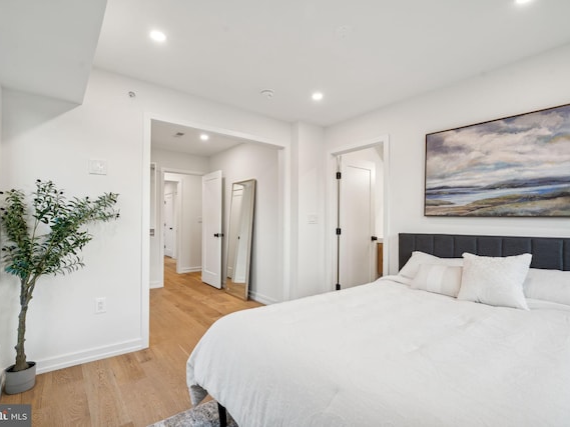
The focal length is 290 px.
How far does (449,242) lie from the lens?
2624 millimetres

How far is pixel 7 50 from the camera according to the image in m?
1.60

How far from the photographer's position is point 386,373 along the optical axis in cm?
101

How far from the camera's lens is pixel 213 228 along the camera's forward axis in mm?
5276

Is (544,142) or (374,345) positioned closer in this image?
(374,345)

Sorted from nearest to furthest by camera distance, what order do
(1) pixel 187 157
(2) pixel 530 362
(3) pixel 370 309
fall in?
(2) pixel 530 362 < (3) pixel 370 309 < (1) pixel 187 157

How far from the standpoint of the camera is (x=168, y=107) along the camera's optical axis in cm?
281

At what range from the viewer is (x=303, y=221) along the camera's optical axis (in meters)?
3.74

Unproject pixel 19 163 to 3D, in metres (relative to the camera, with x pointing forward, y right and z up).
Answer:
(2.14, -2.01, 0.38)

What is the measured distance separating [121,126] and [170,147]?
9.18ft

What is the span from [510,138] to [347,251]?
2.24 metres

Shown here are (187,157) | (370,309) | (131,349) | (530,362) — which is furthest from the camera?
(187,157)

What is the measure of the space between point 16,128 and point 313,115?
9.29ft

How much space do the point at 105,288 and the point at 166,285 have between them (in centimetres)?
287

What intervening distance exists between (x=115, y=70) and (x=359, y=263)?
366cm

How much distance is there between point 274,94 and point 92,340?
112 inches

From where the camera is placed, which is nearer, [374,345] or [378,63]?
[374,345]

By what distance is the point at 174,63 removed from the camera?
2.37 metres

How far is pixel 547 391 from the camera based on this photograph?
0.90 m

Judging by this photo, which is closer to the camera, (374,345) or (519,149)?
(374,345)

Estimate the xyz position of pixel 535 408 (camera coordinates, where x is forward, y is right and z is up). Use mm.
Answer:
(825, 717, -559)

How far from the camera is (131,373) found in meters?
2.23

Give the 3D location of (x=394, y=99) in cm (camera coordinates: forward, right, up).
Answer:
(309, 117, 123)
